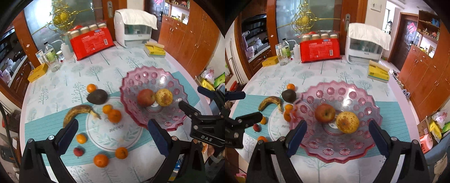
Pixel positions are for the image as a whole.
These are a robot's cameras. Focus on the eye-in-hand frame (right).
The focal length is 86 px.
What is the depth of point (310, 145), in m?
0.185
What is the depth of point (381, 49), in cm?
47.2
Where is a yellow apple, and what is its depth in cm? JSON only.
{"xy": [347, 122], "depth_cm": 23.1}
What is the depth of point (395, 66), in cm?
244.9
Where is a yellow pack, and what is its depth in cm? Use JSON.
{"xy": [378, 73], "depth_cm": 43.7}
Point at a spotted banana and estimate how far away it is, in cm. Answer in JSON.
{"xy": [268, 102], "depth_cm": 29.3}
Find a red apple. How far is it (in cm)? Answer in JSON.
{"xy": [325, 113], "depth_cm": 24.7}
